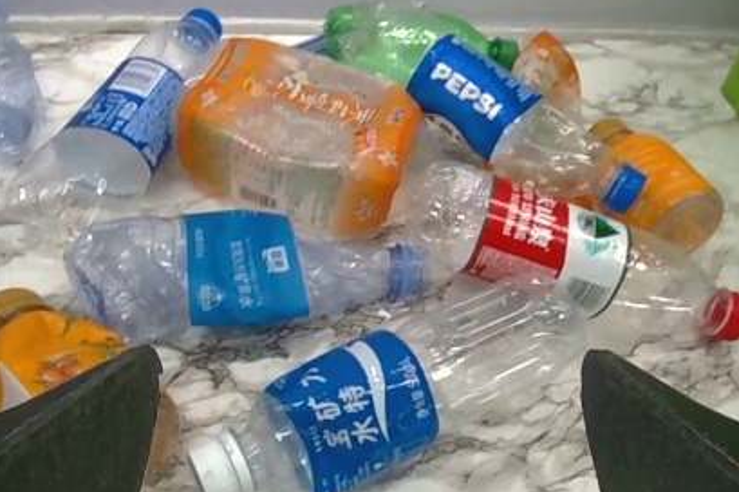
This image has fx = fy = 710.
- Is the blue label @ [356, 404] on the gripper's right or left side?
- Left
- Which way should I jog the tool to line it up with the bottle @ [156, 277], left or right?
- Left
- How far should the end effector advance along its axis to be level with the blue label @ [356, 404]?
- 0.084 m
- Ignoring left-right and up-down, how far ahead of the fingers along the gripper's pointing direction is the bottle @ [156, 277]?
- 0.157 m
